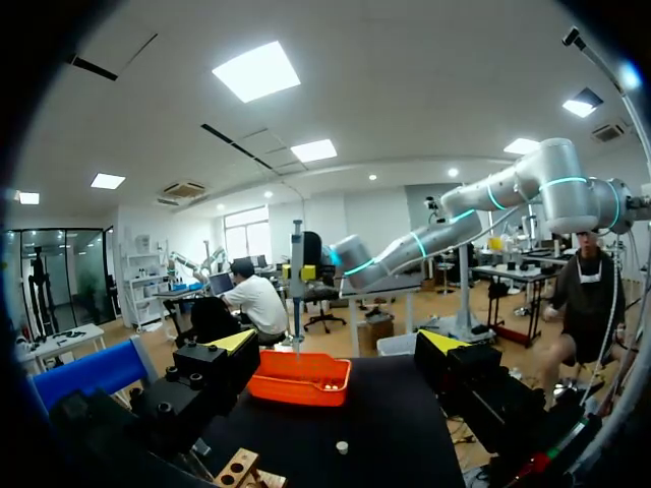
1. What's the camera depth reading for the surface at (184,310)? Measure in metres.
approximately 1.09 m
2. How much farther from the viewer is the surface at (368,156) than the surface at (263,104)? Measure in metres.
approximately 1.74 m
3. Are the camera and the surface at (381,149) separated by more than 5.8 m?
no
4. Work out how far the surface at (287,215) is from the camera's viewpoint. Measure in metres.
approximately 5.47 m
